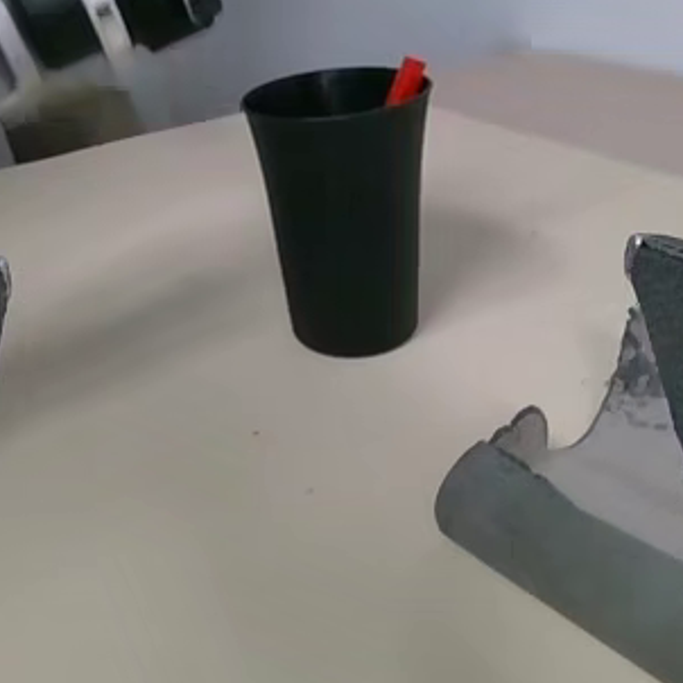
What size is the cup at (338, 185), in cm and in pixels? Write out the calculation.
True span ≈ 13.2 cm
Edge pixels: (338, 71), (338, 356)
Span in the image = 356 − 71 = 285 px
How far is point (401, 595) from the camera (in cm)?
27.1
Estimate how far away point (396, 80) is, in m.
0.40
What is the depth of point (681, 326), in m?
0.09
